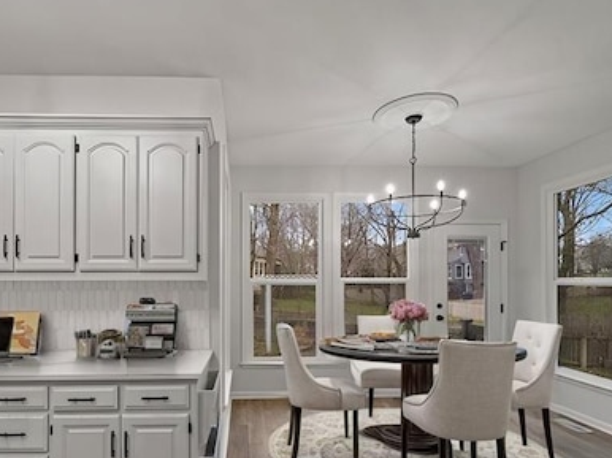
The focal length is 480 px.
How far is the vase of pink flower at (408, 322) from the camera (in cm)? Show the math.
Opposite edges: (408, 299), (408, 341)
True span ≈ 32.6 cm
Span in pixels = 341 - 299 = 42 px
Distance from the camera = focal length * true span / span in pixels = 480 * 32.6 / 42 = 372.6 cm
